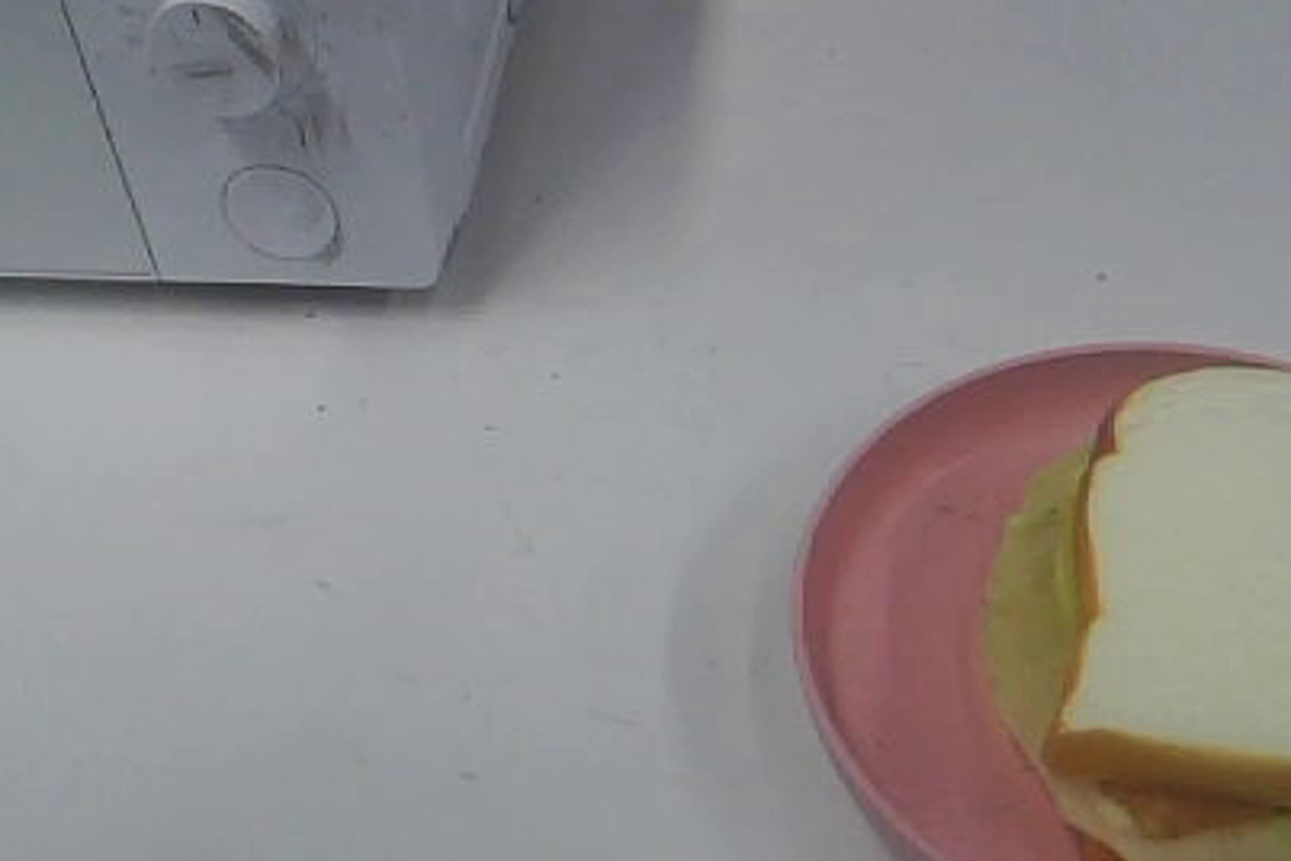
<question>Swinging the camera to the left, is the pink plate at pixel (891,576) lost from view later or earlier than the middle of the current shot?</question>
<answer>earlier</answer>
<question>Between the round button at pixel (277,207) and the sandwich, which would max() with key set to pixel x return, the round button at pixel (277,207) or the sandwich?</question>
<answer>the sandwich</answer>
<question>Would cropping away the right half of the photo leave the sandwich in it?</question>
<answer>no</answer>
